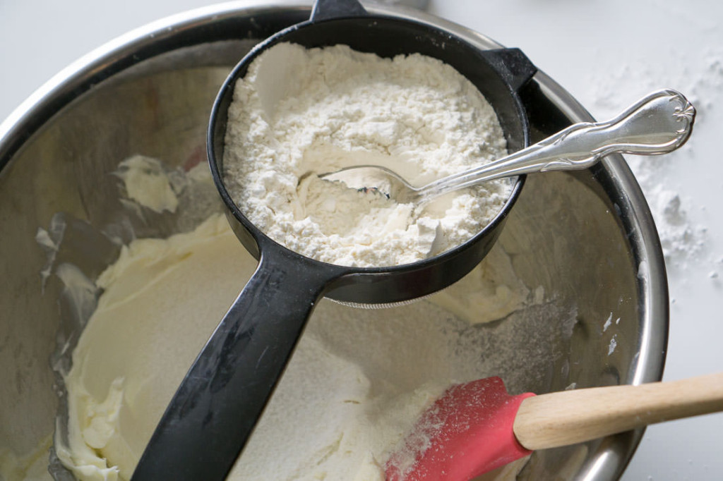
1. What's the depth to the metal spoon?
363 mm
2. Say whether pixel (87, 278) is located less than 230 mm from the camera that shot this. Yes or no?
No
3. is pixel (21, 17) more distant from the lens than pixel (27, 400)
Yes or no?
Yes
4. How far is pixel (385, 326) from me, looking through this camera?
455 mm
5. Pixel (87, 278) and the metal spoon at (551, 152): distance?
233 mm
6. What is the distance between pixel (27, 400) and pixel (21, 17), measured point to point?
238 mm
